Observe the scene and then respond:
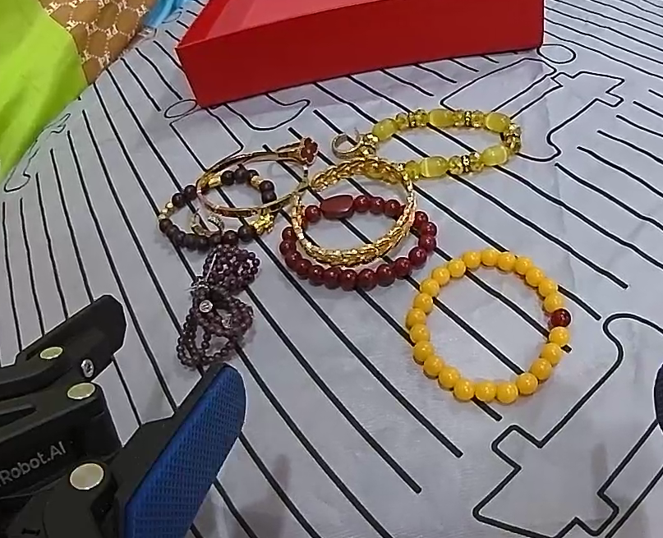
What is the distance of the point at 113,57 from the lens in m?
0.472

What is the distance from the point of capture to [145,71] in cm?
41.3

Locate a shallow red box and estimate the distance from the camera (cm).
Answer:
(366, 11), 27.5 cm

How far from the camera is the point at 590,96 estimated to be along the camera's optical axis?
0.248m

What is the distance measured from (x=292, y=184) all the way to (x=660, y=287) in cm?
18.4

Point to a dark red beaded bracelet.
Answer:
(356, 277)

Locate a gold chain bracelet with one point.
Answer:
(358, 221)

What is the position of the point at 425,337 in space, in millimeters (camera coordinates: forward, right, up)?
(184, 34, -25)

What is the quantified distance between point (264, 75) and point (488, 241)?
195mm

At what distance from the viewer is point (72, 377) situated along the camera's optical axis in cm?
11.7

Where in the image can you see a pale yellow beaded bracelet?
[448,151]

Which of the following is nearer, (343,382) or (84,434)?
(84,434)

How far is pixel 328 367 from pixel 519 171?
12.8cm

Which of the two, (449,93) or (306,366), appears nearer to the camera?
(306,366)

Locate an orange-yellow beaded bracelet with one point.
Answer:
(490, 328)

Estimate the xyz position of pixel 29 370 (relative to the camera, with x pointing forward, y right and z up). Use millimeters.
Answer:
(110, -78, -26)

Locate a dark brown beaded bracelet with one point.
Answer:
[186,225]

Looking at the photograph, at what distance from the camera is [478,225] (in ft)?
0.703

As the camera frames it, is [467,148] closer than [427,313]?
No

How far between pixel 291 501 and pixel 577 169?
19.0cm

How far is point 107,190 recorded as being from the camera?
30.9cm

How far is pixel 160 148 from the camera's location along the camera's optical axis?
0.319 metres

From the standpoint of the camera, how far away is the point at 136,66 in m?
0.429
